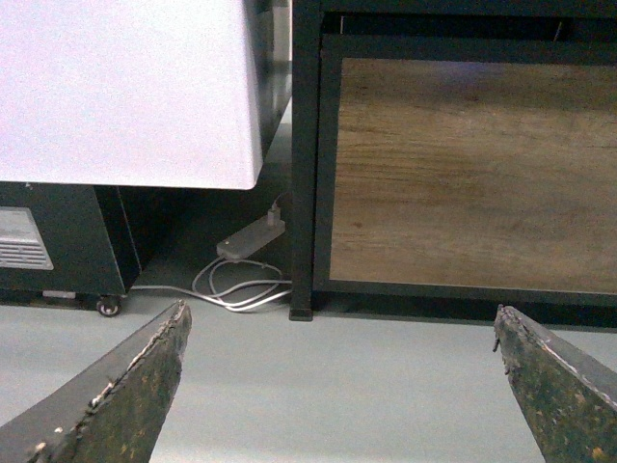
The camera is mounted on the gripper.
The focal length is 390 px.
Query: Is pixel (114, 285) in front of pixel (333, 213), as seen from the camera?
Result: no
Query: Report the point-to-point distance between pixel (418, 239) and pixel (116, 449). (in inches) A rough figure will do. Digits only.
Result: 26
Query: What's the camera's distance to pixel (394, 102)? (in inches) A rough figure will do. Digits only.
Result: 22
Query: Given pixel (418, 239) and pixel (116, 449), return the one closer to the camera.
Result: pixel (116, 449)
